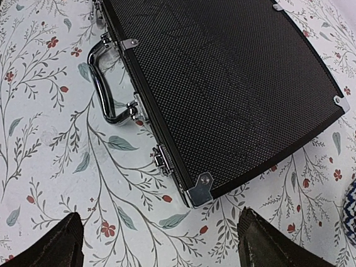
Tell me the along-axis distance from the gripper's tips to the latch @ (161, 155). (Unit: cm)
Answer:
7.7
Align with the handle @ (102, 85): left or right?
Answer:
left
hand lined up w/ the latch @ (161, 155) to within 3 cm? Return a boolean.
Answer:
True
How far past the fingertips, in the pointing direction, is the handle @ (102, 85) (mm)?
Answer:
160
